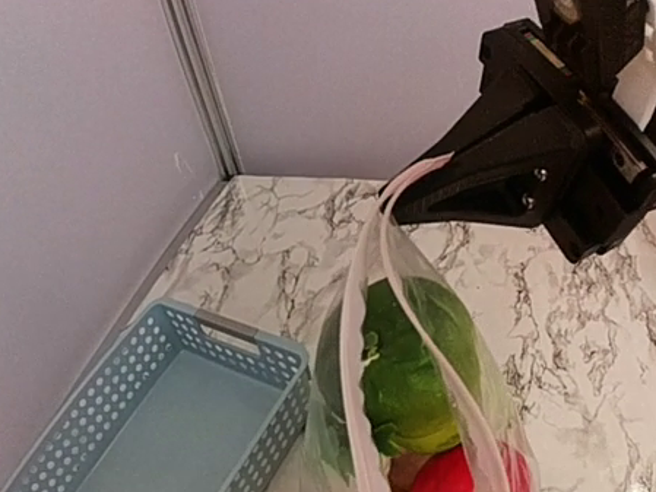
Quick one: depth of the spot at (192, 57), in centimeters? approx. 75.1 centimeters
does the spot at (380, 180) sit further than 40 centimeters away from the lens yes
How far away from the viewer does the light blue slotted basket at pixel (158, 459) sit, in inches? approx. 18.4 inches
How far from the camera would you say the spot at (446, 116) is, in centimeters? approx. 70.0 centimeters
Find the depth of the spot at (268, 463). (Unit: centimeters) approx. 41.7 centimeters
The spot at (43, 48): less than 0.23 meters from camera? no
